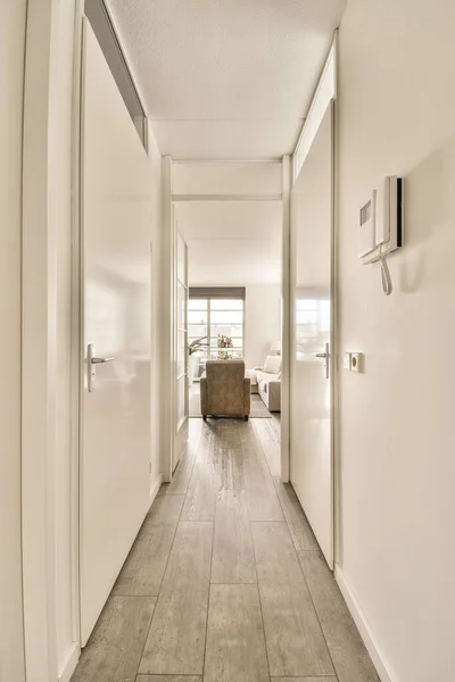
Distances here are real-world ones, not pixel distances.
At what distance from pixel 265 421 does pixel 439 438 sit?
181 inches

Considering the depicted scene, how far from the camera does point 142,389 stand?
2.21 metres

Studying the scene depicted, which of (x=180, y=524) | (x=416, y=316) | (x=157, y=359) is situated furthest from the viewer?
(x=157, y=359)

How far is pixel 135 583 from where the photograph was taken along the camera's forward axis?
1779 mm

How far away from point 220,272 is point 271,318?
6.58ft

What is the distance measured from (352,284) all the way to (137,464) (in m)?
1.39

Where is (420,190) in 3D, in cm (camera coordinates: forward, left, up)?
(105, -50, 39)

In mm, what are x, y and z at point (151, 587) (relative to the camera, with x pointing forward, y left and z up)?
(1757, 329, -1071)

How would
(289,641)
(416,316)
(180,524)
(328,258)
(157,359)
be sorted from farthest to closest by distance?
(157,359)
(180,524)
(328,258)
(289,641)
(416,316)

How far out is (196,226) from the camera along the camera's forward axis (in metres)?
5.05

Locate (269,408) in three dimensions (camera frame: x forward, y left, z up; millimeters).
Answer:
(6234, -641, -1044)

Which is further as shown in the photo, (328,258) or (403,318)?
(328,258)

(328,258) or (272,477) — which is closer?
(328,258)

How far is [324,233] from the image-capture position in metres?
1.99

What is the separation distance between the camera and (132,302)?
6.61 ft

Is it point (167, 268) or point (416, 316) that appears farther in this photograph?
point (167, 268)

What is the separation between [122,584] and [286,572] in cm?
74

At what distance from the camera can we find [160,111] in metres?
2.56

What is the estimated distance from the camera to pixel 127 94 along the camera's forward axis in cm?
229

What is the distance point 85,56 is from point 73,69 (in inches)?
3.2

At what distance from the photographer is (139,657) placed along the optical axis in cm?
136

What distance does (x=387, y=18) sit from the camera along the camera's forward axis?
1.28m

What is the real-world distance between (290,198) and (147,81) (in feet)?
4.26
